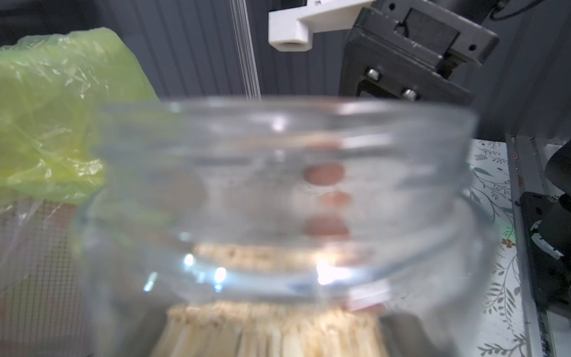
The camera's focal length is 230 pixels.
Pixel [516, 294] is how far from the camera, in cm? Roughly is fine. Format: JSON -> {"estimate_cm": 28}
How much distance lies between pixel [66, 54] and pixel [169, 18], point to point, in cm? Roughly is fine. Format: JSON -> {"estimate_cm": 53}
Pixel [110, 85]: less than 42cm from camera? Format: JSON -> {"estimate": true}
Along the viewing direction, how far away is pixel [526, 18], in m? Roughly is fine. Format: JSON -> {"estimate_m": 0.45}
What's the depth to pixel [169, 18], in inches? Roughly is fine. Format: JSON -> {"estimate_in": 22}
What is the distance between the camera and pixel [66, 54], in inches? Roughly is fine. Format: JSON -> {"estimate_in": 6}
